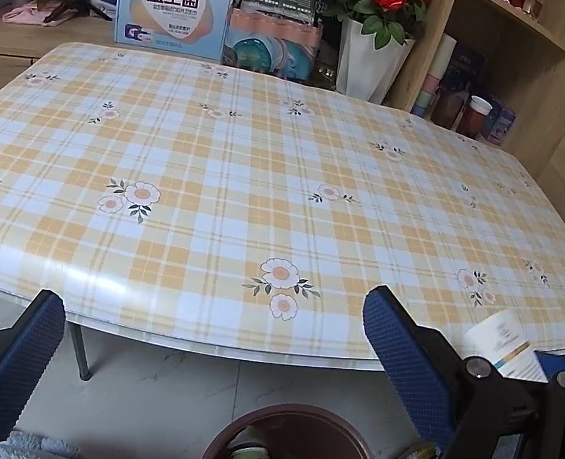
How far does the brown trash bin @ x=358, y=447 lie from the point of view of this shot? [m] Looks like 0.486 m.
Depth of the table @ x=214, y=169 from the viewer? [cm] Roughly 45.5 cm.
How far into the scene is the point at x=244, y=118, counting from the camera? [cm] Around 57.0 cm.
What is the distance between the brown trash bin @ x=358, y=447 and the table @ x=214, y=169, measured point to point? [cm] Looks like 45.9 cm.
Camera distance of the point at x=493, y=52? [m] The camera is 0.996 m from the point at x=493, y=52.
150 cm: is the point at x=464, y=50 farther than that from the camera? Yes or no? no
